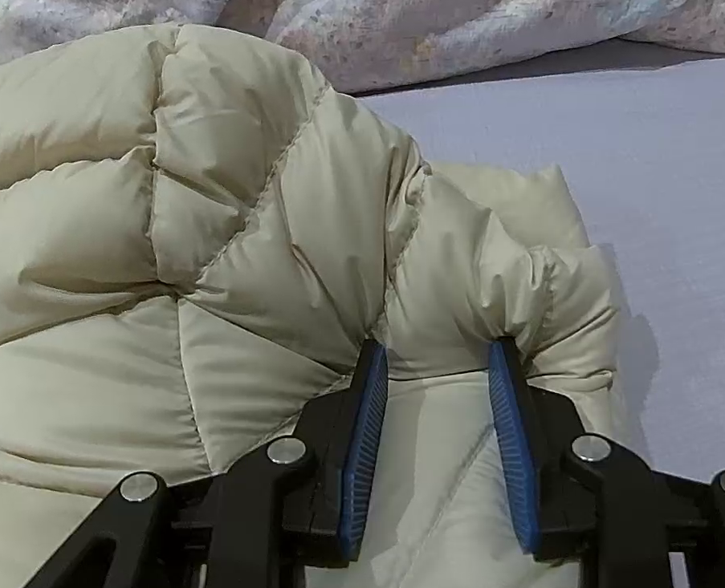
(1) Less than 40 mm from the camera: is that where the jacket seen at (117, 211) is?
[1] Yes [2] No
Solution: [2]
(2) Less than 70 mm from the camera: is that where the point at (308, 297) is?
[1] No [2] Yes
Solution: [1]
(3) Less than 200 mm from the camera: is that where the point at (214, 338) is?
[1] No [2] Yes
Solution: [2]
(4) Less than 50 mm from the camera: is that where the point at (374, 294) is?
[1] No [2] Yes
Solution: [1]
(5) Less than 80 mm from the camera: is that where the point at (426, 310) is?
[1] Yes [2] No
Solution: [2]
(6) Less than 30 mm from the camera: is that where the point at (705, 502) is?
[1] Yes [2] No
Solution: [2]
